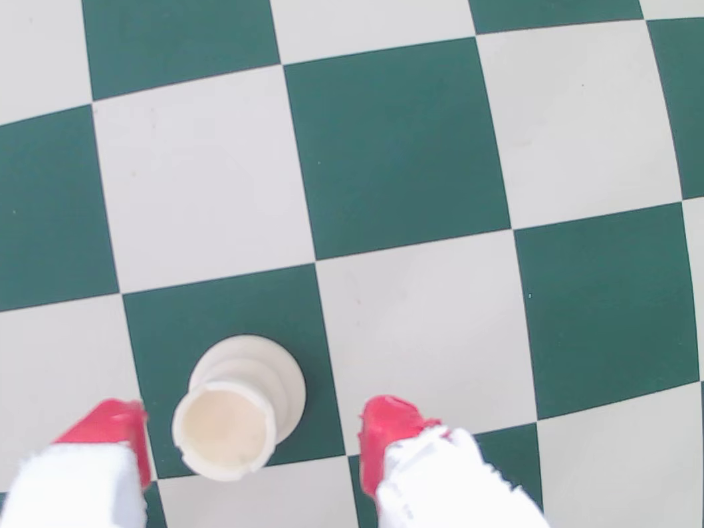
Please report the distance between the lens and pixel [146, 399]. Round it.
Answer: Its depth is about 15 centimeters.
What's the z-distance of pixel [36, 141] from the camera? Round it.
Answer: Roughly 15 centimeters from the viewpoint.
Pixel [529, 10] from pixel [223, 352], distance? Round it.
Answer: Best guess: 9 centimeters.
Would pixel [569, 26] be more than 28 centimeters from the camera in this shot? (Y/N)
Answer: N.
